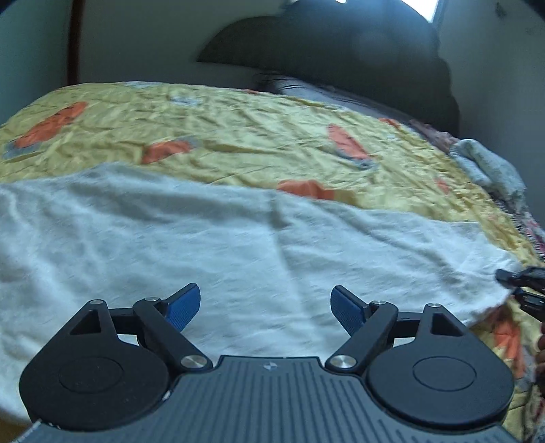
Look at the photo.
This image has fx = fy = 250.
> Who's closer to the camera, the dark headboard near (341, 61) or the white towel near (211, 245)?
the white towel
> the camera and the yellow bedspread near (259, 143) less than 9 inches apart? True or false?
false
> Point (435, 104) vs point (173, 213): is the first one farther from the camera? True or false?
true
> What's the range from the camera to point (218, 264)?
about 7.7 inches
> Depth check: which is nearer the camera, point (119, 135) or point (226, 277)?
point (226, 277)
> I need to know if point (106, 217) is closer than 16 inches to the camera. True or false?
true
